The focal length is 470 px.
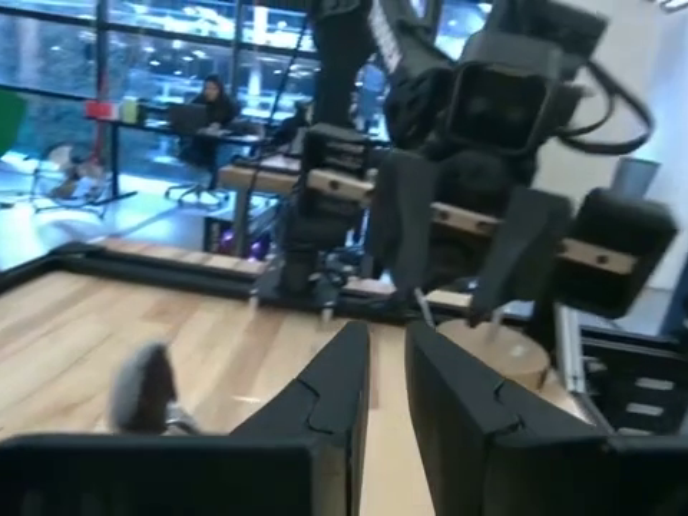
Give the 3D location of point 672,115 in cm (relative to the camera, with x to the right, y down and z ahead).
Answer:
(249.0, -107.9, 347.2)

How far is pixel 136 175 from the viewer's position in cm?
435.6

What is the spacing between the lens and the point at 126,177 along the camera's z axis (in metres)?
4.357

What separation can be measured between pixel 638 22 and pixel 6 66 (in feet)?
18.393

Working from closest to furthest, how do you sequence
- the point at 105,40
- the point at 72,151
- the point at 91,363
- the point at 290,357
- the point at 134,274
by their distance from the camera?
the point at 91,363, the point at 290,357, the point at 134,274, the point at 72,151, the point at 105,40

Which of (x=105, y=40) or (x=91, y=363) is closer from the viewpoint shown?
(x=91, y=363)

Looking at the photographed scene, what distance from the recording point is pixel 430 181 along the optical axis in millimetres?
233

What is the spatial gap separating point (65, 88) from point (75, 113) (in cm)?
28.8

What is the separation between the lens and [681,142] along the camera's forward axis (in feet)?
11.206

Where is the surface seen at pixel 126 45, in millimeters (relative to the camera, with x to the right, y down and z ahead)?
(-2043, -2002, 4367)

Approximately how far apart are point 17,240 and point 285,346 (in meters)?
3.318

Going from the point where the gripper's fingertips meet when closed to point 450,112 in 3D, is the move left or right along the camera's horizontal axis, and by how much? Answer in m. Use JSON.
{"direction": "right", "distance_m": 0.044}

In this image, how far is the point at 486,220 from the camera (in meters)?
0.234

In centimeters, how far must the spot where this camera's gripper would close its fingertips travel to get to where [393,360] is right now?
49.6

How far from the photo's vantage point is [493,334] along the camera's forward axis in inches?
23.39

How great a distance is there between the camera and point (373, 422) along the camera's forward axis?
1.513 ft

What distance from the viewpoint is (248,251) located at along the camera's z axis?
2.306 meters

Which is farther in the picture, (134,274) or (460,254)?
(134,274)

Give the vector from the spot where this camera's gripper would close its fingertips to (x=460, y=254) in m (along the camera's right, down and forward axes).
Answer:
(0.049, -0.022, 0.127)

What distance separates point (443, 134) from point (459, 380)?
0.193m

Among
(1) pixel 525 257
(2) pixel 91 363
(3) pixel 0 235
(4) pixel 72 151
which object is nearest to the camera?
(1) pixel 525 257

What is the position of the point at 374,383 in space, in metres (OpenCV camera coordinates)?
(0.035, 0.144, 0.531)

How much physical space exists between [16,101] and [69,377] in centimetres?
510.7

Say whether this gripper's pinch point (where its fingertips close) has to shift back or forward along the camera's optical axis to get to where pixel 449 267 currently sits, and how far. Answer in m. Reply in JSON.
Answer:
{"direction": "forward", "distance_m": 0.127}

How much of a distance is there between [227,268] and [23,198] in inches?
155.10

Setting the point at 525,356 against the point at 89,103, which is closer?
the point at 525,356

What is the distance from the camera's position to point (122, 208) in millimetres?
4171
